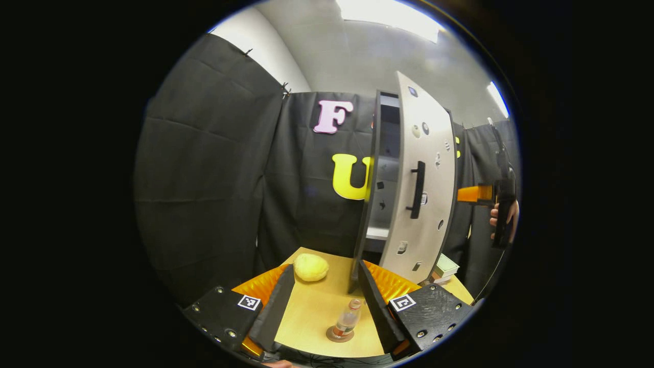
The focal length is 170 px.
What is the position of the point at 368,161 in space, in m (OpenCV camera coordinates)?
(0.285, -0.191, 1.048)

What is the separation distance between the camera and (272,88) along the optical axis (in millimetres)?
1250

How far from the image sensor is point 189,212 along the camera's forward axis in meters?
0.703

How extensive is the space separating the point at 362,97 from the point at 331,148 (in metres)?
0.590

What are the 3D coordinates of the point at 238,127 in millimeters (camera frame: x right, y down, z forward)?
(-637, -497, 1005)

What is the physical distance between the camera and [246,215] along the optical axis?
113.7cm

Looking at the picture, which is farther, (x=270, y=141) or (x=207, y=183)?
(x=270, y=141)

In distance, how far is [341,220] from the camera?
1064 millimetres

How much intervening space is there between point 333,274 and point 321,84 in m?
3.061

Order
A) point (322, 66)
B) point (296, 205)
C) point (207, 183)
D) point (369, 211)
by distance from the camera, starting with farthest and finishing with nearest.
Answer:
point (322, 66) → point (296, 205) → point (207, 183) → point (369, 211)

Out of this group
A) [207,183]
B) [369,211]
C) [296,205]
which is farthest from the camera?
[296,205]

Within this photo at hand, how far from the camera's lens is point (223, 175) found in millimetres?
945

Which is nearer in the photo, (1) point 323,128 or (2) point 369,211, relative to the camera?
(2) point 369,211

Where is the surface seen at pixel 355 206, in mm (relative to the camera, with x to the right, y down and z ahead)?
(196, 150, 1046)

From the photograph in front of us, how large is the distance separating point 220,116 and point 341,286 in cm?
133.2

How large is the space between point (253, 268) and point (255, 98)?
5.545 ft

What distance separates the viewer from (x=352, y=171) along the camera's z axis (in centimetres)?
107.0

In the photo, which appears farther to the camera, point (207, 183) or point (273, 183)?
point (273, 183)

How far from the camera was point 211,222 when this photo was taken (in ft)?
2.824

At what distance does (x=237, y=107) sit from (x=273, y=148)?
0.504 meters

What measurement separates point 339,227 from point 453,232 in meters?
0.991

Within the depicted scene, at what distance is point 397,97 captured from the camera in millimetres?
565

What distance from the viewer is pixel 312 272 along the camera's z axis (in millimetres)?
633
